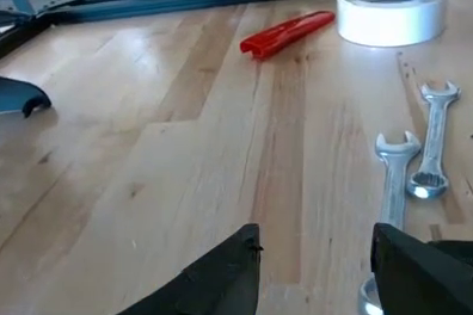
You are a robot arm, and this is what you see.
**Question:** Which of the tape roll located at (x=392, y=8) or the silver wrench located at (x=397, y=154) leaves more empty space between itself and the top of the image?
a: the tape roll b: the silver wrench
**Answer:** b: the silver wrench

**Question:** Comparing closeness to the camera, which of these claims is accurate: the silver wrench located at (x=397, y=154) is nearer or the tape roll located at (x=392, y=8) is nearer?
a: the silver wrench is nearer b: the tape roll is nearer
**Answer:** a: the silver wrench is nearer

**Question:** In a NumPy image array indexed as img[row, col] with row 0 at the top, is the row index of the tape roll located at (x=392, y=8) larger than that of the silver wrench located at (x=397, y=154)?
a: yes b: no
**Answer:** b: no

